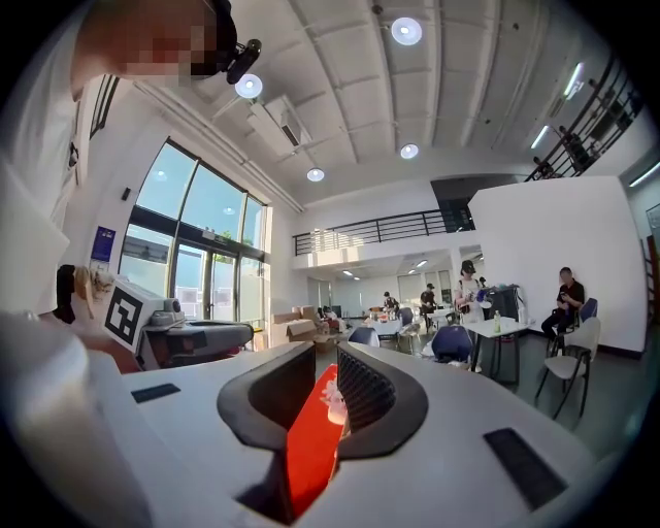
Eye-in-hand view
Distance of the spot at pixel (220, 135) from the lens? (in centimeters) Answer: 240.5cm
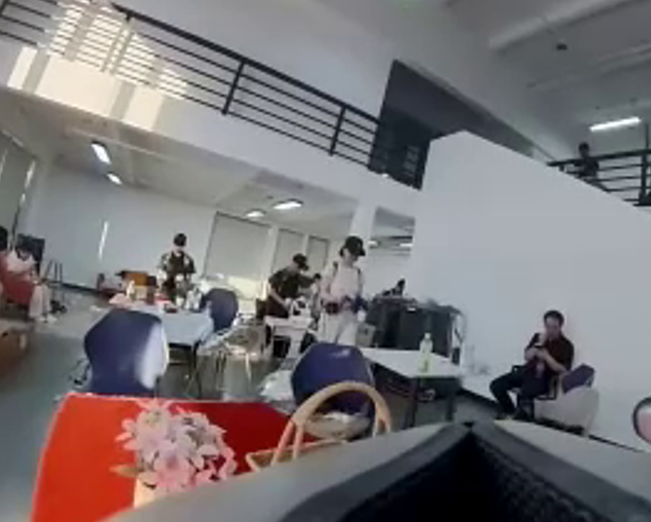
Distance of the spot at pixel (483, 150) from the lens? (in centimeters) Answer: 450.9cm
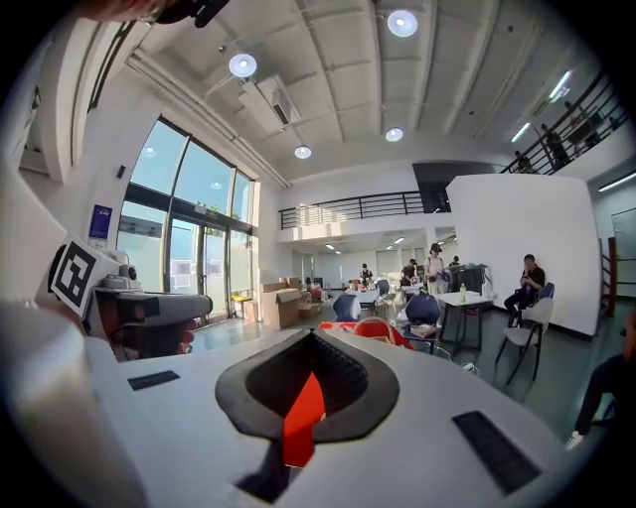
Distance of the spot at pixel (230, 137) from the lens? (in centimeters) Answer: 291.5cm
